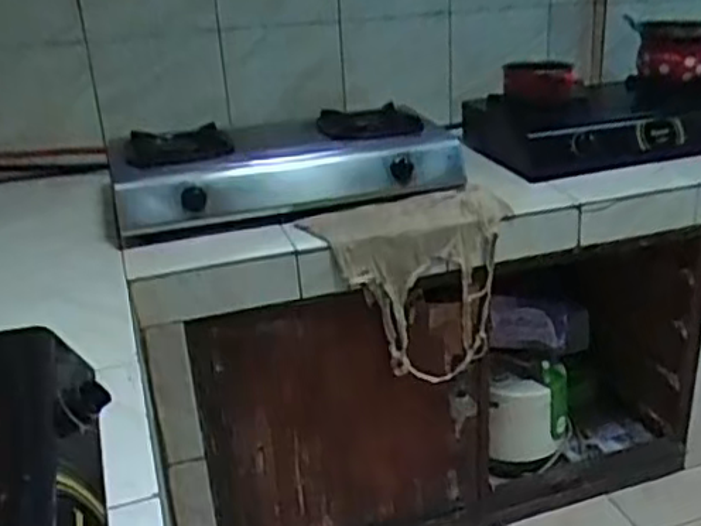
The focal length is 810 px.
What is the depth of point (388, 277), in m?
1.55
